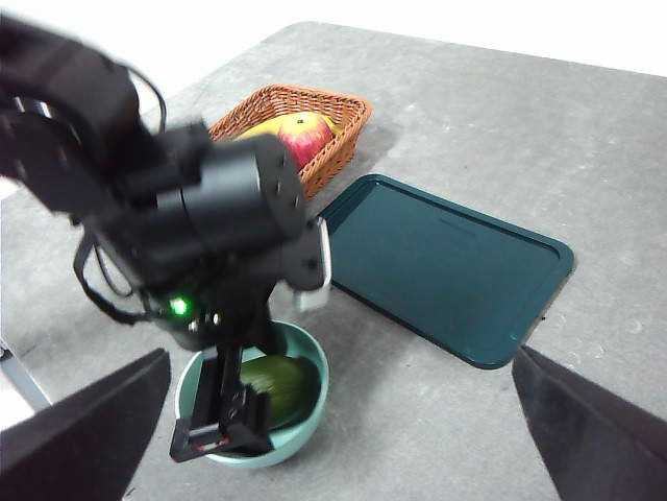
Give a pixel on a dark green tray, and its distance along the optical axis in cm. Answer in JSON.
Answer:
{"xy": [448, 266], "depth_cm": 47.6}

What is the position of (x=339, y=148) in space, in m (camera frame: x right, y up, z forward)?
(-0.003, 0.118, 0.554)

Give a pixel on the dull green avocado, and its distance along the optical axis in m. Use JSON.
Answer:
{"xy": [279, 385], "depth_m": 0.357}

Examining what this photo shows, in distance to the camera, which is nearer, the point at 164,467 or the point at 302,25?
the point at 164,467

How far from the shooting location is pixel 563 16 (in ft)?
2.221

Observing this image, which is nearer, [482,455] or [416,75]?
[482,455]

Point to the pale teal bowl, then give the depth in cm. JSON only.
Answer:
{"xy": [318, 395], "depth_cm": 38.0}

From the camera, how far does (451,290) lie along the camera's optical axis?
45.5 cm

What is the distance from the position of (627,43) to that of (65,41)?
703 millimetres

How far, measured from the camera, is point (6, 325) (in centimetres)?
53.8

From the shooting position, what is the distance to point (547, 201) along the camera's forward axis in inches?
20.34

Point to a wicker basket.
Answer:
(339, 129)

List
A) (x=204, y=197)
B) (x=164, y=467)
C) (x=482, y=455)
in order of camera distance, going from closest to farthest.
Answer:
(x=204, y=197), (x=482, y=455), (x=164, y=467)

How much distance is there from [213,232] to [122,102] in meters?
0.072

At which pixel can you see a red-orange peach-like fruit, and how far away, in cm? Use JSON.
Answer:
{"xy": [303, 137], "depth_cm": 56.9}

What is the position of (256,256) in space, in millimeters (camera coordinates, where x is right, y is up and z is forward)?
(-48, -4, 266)

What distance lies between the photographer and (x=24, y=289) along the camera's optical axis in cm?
57.4

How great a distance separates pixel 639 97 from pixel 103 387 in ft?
2.338

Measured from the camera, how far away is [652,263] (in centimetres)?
44.0

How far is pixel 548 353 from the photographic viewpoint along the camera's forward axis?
39.8cm

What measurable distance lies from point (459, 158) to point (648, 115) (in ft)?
0.782

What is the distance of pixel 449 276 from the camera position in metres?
0.468
